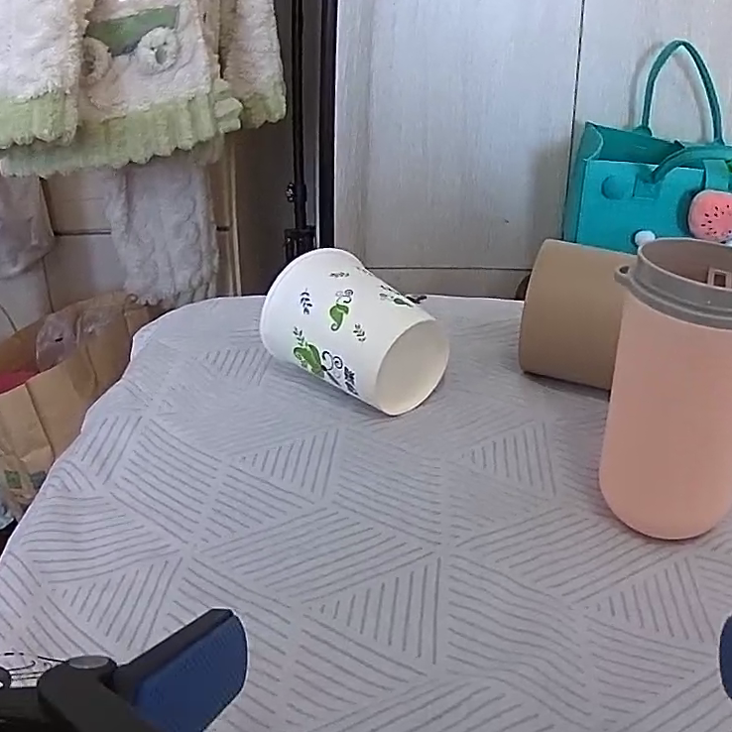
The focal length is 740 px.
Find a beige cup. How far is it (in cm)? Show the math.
Pixel: (571, 313)
Opposite edges: (561, 381), (585, 244)
Size in the image = √((585 − 561)² + (381 − 244)²) = 139 px
Physical size ≈ 7.5 cm
Distance = focal length × physical size / size in the image = 740 × 7.5 / 139 = 39.9 cm
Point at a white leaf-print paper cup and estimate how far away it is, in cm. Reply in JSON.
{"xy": [353, 328], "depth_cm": 34.9}
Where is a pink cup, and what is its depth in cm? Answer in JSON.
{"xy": [690, 388], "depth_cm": 25.9}
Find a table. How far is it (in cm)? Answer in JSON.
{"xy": [427, 547], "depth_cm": 28.9}
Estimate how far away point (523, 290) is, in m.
1.090
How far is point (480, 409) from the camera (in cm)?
37.9
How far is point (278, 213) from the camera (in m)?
1.293
